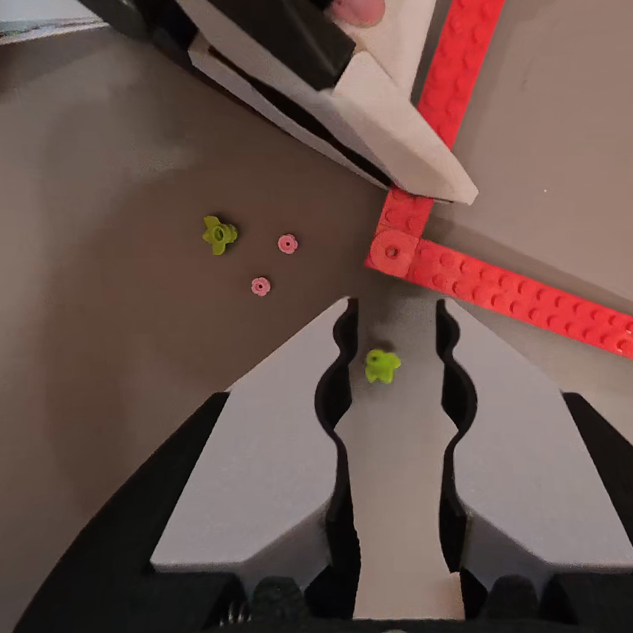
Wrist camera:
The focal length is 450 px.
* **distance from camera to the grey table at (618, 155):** 0.163 meters.
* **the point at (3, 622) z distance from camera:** 0.255 meters.
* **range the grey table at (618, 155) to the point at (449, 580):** 0.205 meters.
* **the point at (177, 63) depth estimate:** 0.185 meters.
